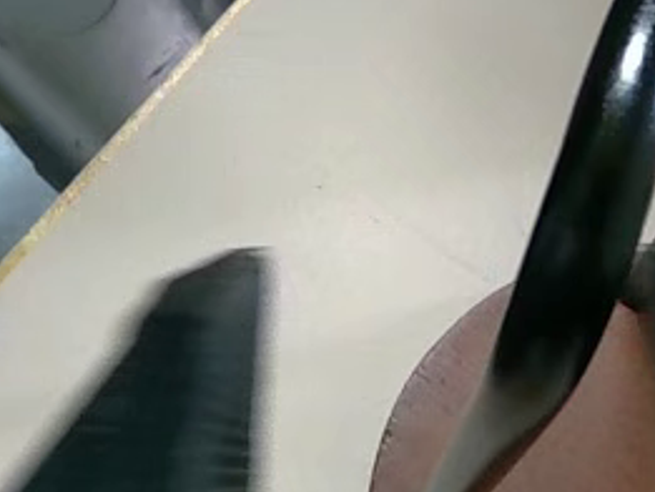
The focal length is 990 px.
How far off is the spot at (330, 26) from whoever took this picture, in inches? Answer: 8.7 inches.
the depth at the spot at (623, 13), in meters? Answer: The spot at (623, 13) sits about 0.075 meters away.
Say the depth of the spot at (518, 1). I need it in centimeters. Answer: Approximately 22.4 centimeters.
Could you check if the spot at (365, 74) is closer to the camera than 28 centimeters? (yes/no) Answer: yes
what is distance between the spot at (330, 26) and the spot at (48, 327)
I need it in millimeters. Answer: approx 89 millimeters
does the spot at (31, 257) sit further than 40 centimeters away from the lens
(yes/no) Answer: no
